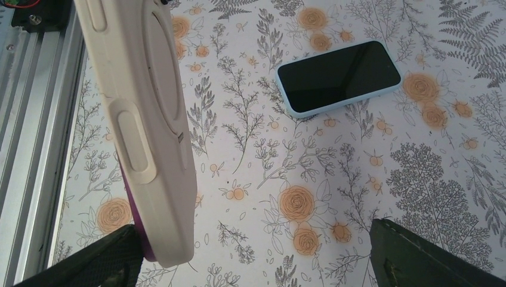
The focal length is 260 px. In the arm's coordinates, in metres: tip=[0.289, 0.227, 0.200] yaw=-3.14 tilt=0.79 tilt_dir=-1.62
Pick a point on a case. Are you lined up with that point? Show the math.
Case: pixel (149, 114)
Spot straight below the gripper: (252, 238)
Offset right in the picture ≈ -0.036 m
Offset up in the picture ≈ 0.036 m
Picture right, in the arm's axes = (cos(yaw), sin(yaw)) = (cos(-3.14), sin(-3.14)) = (-1.000, -0.002)
Picture up, in the arm's axes = (-sin(yaw), cos(yaw)) = (0.002, -1.000)
Move = offset right * picture right + offset up * picture up = -0.036 * (-1.000, -0.002) + 0.036 * (0.002, -1.000) = (0.036, -0.036) m
Target = tip + move = (0.289, 0.227) + (0.036, -0.036) = (0.325, 0.191) m
Distance to move = sqrt(0.036^2 + (-0.036)^2) = 0.051 m
Lined up (within 0.02 m)? 0.051 >= 0.02, so no
